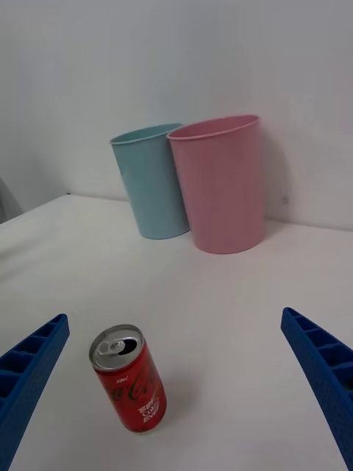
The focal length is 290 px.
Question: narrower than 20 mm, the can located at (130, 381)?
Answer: No.

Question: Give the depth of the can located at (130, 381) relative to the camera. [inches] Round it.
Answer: 10 in.

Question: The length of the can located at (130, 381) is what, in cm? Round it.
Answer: 11 cm.

